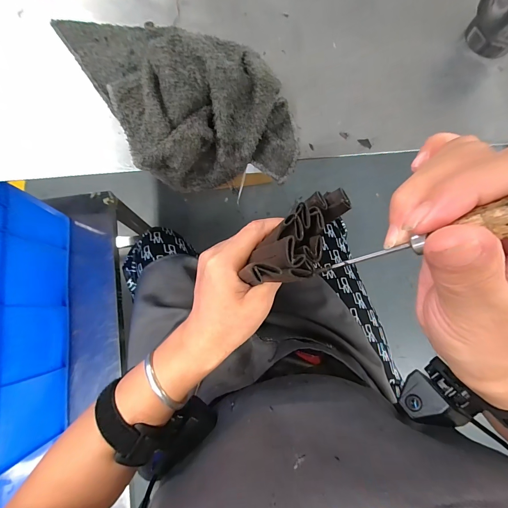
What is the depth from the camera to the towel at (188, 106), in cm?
24.1
